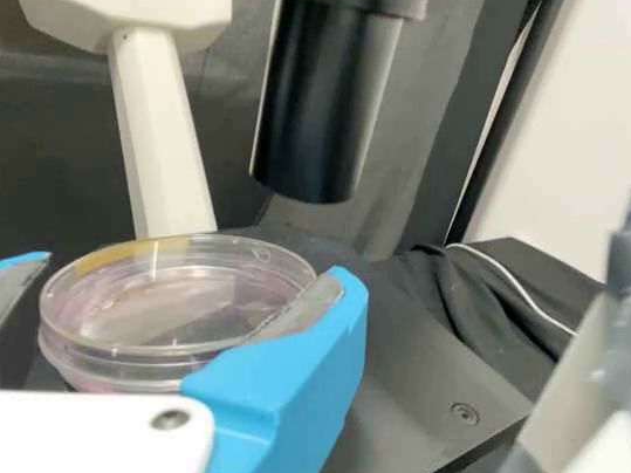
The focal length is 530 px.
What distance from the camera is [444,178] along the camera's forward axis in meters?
0.86

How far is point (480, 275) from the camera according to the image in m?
0.68

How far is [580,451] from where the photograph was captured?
0.342 feet

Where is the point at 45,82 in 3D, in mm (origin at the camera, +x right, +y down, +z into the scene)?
(-263, -150, 527)

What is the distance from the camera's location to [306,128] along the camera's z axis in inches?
6.92

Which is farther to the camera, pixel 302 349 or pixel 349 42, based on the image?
pixel 349 42

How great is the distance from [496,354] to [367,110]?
0.46m

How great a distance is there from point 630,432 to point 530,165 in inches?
32.26

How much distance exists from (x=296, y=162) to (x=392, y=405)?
0.378 ft

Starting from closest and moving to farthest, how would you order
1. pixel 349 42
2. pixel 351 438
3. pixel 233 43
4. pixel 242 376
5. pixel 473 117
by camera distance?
pixel 242 376
pixel 349 42
pixel 351 438
pixel 233 43
pixel 473 117

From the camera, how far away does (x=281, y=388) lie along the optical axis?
76 millimetres

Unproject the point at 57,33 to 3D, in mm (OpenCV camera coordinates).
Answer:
(-151, -119, 317)

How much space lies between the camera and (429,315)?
294 mm

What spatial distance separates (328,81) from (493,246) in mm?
678

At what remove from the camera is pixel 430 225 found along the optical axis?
0.90 metres

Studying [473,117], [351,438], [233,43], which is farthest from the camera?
[473,117]

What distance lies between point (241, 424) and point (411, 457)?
152mm

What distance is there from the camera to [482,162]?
87.6 cm

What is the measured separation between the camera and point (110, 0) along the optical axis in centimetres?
29.6

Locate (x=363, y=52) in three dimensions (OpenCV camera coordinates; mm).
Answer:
(15, -57, 163)

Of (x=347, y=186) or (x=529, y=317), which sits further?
(x=529, y=317)

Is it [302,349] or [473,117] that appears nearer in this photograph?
[302,349]

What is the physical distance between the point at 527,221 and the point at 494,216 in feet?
0.20
